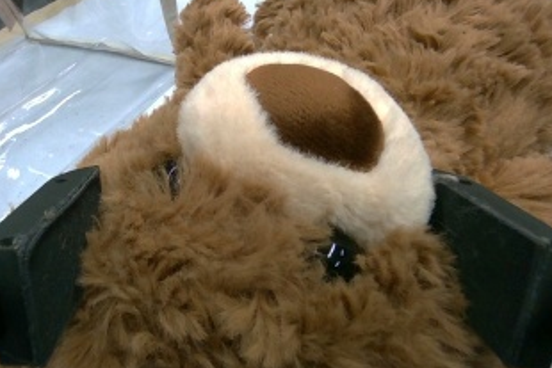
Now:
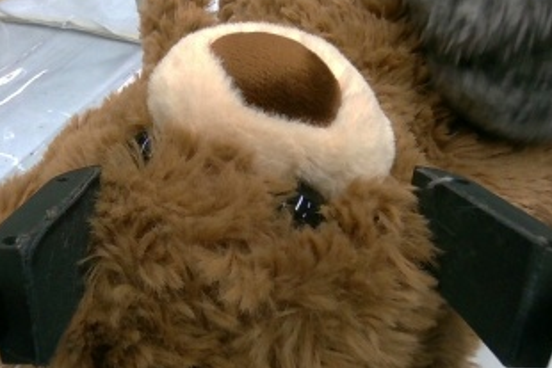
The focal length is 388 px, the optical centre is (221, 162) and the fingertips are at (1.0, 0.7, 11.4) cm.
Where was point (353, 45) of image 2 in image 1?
[397, 76]
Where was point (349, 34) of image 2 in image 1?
[394, 64]
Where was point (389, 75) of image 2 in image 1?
[434, 110]
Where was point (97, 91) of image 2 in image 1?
[126, 111]
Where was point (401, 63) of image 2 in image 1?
[449, 97]
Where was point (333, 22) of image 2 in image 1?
[377, 50]
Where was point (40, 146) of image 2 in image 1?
[69, 165]
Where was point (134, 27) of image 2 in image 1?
[165, 48]
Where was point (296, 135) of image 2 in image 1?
[333, 180]
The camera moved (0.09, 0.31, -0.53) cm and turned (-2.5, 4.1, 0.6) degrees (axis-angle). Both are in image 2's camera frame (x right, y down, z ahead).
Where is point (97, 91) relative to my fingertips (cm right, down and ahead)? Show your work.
Match in image 1: (126, 111)
Lens distortion: small
With the camera's turn undone = (126, 111) rotated by (2.5, -4.1, -0.6) degrees = (95, 94)
Disparity in y = 94 - 91 = 3 px, too small to triangulate
Depth by eye ≈ 29.0 cm
Right of the camera = (x - centre x) * depth / focal length = (97 - 221) * 29.0 / 388 = -9.3 cm
Down from the camera = (y - centre y) * depth / focal length = (91 - 162) * 29.0 / 388 = -5.3 cm
Offset = (right, down, depth) - fingertips = (-9.3, -5.3, 29.0) - (1.0, 0.7, 11.4) = (-10.3, -6.0, 17.6) cm
Between the fingers? no
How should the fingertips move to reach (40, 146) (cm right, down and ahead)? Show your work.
Match in image 1: (69, 165)
Lens distortion: small
With the camera's turn undone = (69, 165) rotated by (2.5, -4.1, -0.6) degrees = (36, 150)
Disparity in x = 36 - 40 = -4 px, too small to triangulate
Depth by eye ≈ 25.2 cm
Right of the camera = (x - centre x) * depth / focal length = (40 - 221) * 25.2 / 388 = -11.8 cm
Down from the camera = (y - centre y) * depth / focal length = (146 - 162) * 25.2 / 388 = -1.0 cm
Offset = (right, down, depth) - fingertips = (-11.8, -1.0, 25.2) - (1.0, 0.7, 11.4) = (-12.8, -1.7, 13.8) cm
Between the fingers? no
